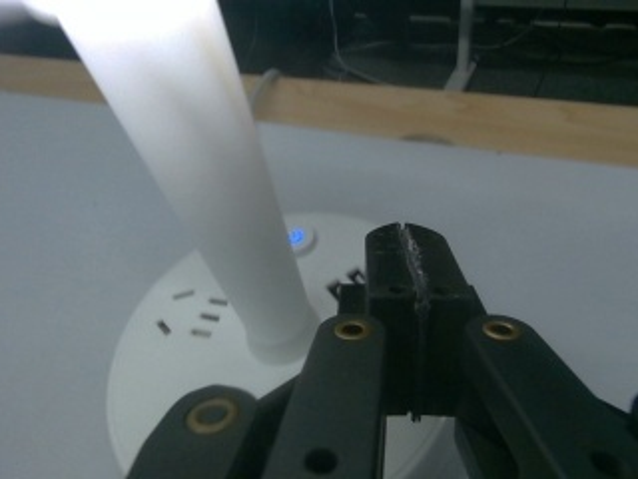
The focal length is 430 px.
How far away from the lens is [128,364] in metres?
0.15

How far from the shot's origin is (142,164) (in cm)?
28.1

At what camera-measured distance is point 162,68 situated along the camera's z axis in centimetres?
7.1

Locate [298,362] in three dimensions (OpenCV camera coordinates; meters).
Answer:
(-0.006, 0.038, 0.136)

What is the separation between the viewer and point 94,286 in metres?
0.21

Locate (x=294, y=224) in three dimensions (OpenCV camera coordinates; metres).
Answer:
(-0.010, -0.006, 0.178)

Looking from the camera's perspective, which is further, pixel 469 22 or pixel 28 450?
pixel 469 22

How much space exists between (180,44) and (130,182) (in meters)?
0.22

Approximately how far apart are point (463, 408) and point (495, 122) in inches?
10.46

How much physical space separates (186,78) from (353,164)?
183 millimetres

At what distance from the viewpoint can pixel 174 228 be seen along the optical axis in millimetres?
234

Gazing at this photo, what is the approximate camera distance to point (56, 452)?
160 mm

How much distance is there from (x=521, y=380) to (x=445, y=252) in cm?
4.0

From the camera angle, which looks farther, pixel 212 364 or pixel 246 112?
pixel 212 364

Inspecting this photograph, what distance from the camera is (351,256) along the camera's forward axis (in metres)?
0.16

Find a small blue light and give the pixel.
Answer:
(298, 238)

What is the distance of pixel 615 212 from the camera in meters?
0.20

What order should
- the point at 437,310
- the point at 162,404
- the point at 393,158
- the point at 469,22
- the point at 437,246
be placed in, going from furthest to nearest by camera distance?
the point at 469,22, the point at 393,158, the point at 162,404, the point at 437,246, the point at 437,310

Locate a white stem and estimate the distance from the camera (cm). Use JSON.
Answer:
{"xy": [206, 170], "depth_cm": 8.5}
